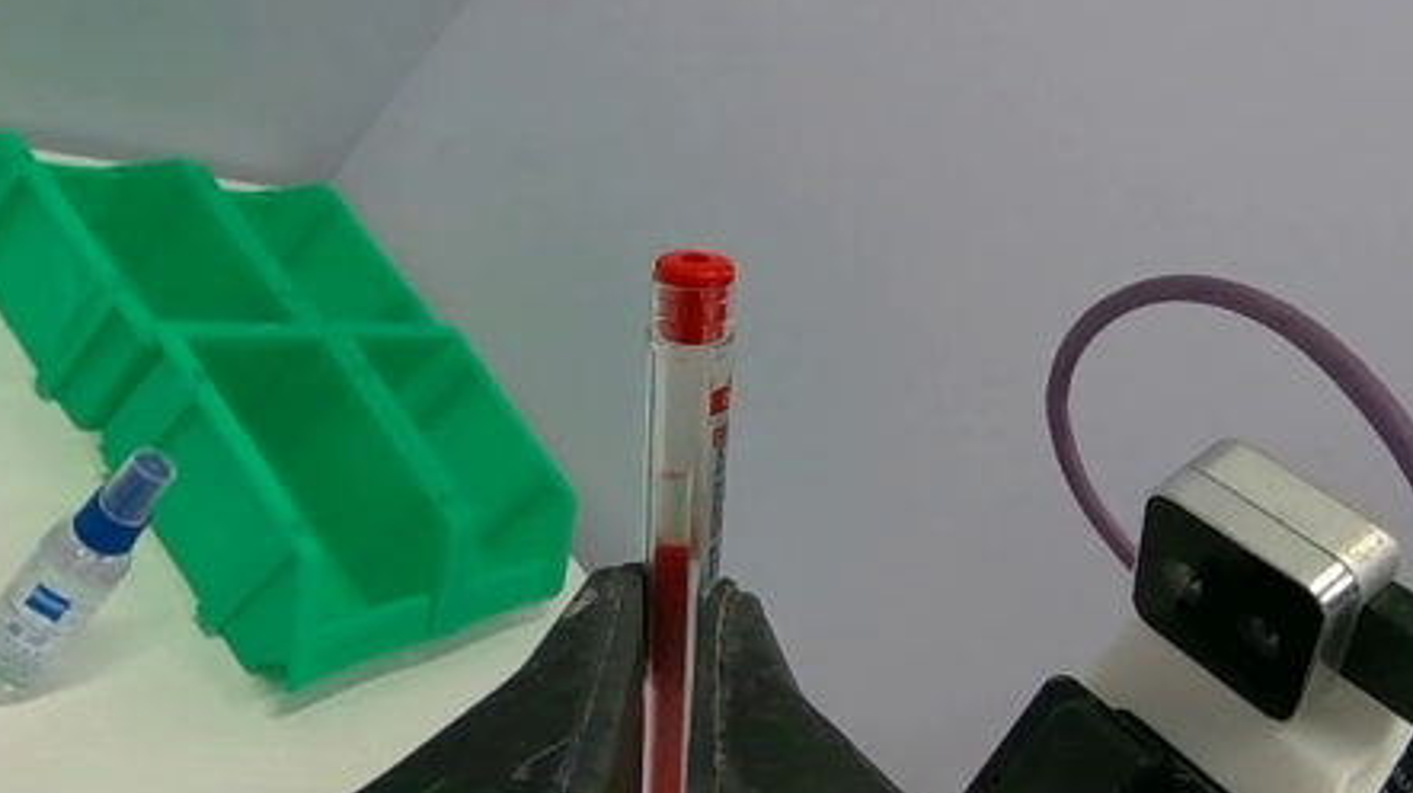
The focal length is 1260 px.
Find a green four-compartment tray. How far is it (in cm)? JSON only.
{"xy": [366, 506], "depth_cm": 68.3}
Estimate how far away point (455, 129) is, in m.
0.95
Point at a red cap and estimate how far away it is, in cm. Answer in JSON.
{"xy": [695, 282], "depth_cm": 11.0}
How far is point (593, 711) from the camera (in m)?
0.10
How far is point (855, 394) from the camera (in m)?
0.84
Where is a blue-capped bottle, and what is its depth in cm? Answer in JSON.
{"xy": [75, 564], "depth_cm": 45.9}
